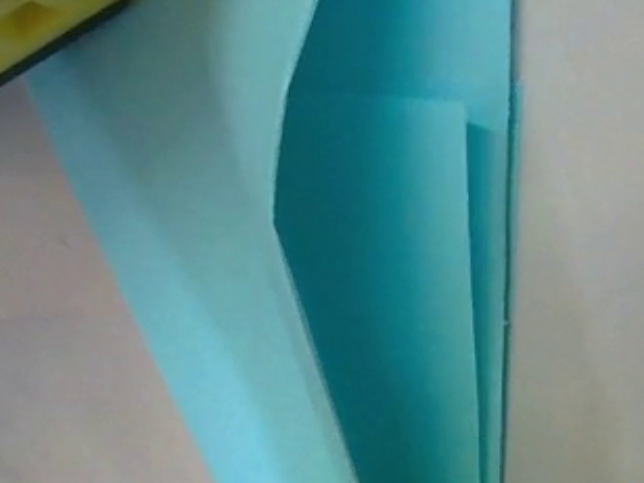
> distance camera the surface at (592, 218)
Use a full sentence.
The camera sees the surface at (592, 218) at a depth of 2.7 inches.
> Now find how far the surface at (210, 258) is from the surface at (224, 80). Use a full sentence.
distance from the surface at (224, 80) to the surface at (210, 258) is roughly 0.9 inches
> how far between the surface at (124, 13) and the surface at (490, 366)
Use a full sentence.
Going straight from the surface at (124, 13) to the surface at (490, 366) covers 2.9 inches.
> Estimate the true distance between the surface at (72, 205) and the surface at (201, 182). Use a full sentence.
Between the surface at (72, 205) and the surface at (201, 182), the distance is 1.6 inches.
> Which is at a greater distance from the camera, the surface at (490, 366) or the surface at (210, 258)? Use a full sentence.
Between the surface at (490, 366) and the surface at (210, 258), the one lying at greater depth is the surface at (210, 258).
